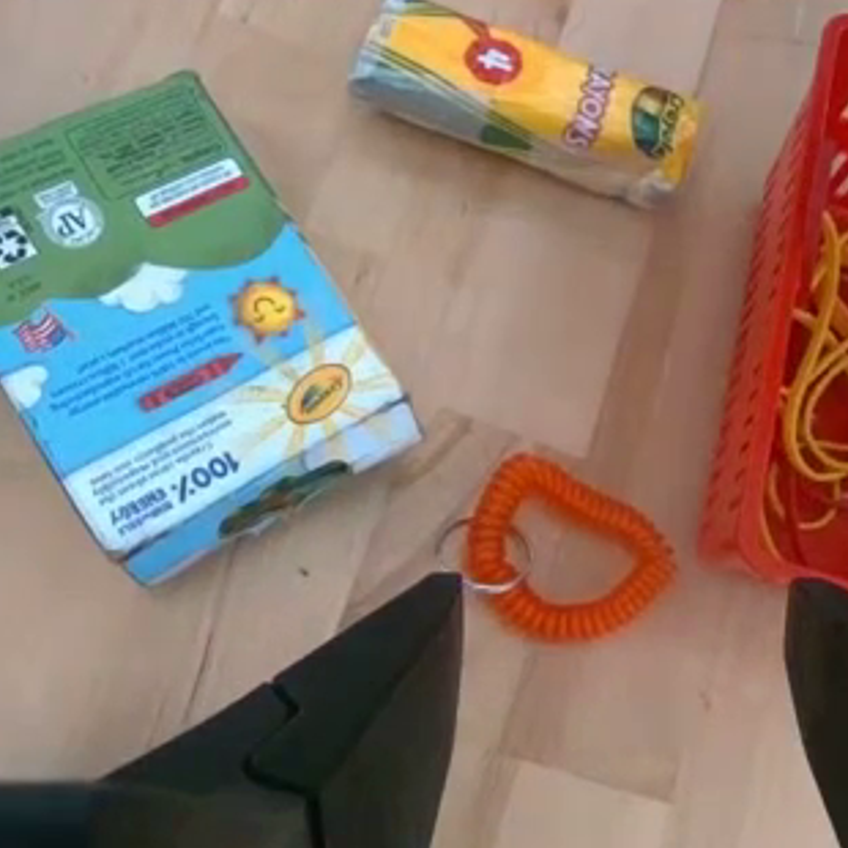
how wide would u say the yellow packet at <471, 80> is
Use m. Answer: about 0.030 m
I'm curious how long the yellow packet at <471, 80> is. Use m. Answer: about 0.092 m
